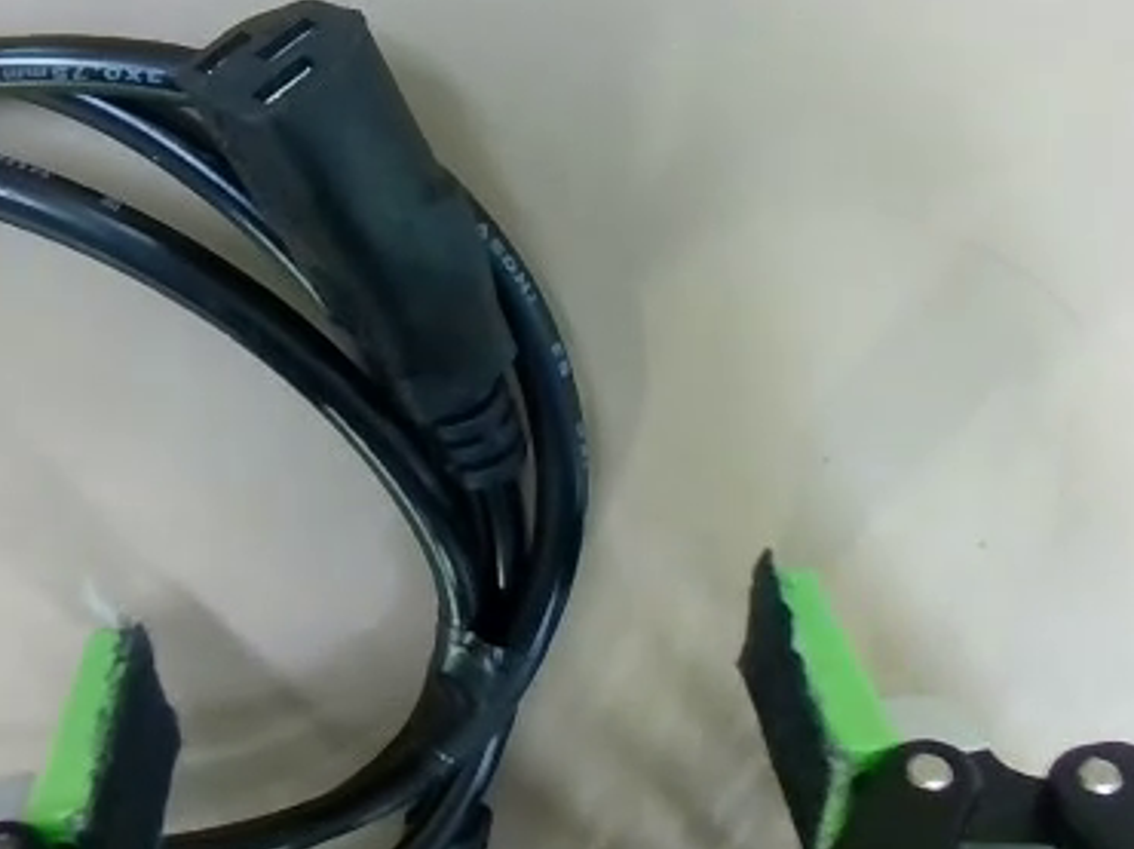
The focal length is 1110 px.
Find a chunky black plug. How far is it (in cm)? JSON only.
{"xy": [295, 90], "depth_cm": 9.6}
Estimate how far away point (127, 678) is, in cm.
12.4
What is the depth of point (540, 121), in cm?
13.3
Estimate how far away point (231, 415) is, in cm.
14.6
